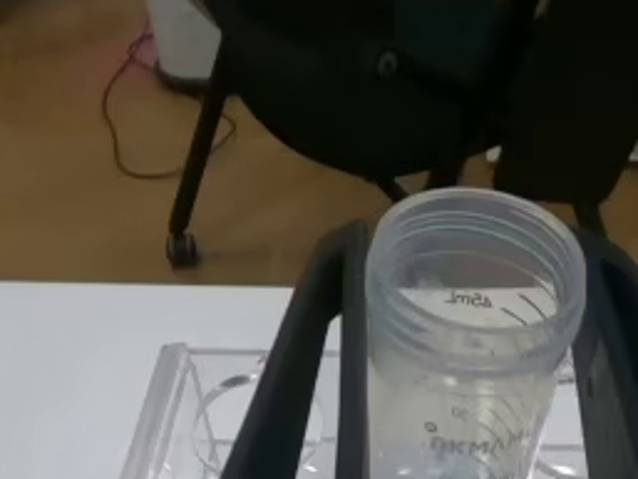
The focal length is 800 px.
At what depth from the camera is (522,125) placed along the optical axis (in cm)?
77.2

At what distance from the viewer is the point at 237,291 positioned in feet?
1.02

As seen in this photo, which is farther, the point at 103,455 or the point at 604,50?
the point at 604,50

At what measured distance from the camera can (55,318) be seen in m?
0.31

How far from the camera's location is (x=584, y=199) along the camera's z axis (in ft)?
2.86

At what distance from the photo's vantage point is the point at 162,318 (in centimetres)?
30.4

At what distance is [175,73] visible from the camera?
1.89 meters

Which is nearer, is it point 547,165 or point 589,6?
point 589,6

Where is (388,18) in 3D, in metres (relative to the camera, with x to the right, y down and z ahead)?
(0.068, -0.209, 0.771)

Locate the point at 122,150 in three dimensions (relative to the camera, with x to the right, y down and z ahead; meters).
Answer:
(-0.399, -0.182, 1.722)

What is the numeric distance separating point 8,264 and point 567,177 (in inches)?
40.25

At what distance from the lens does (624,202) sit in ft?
4.86

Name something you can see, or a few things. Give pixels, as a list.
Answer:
- tube (460, 425)

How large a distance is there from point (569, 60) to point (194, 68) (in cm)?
124.8

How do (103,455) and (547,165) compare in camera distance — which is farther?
(547,165)

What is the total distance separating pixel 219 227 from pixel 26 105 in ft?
2.21

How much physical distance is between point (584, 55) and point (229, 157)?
39.99 inches

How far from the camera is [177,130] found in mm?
1773
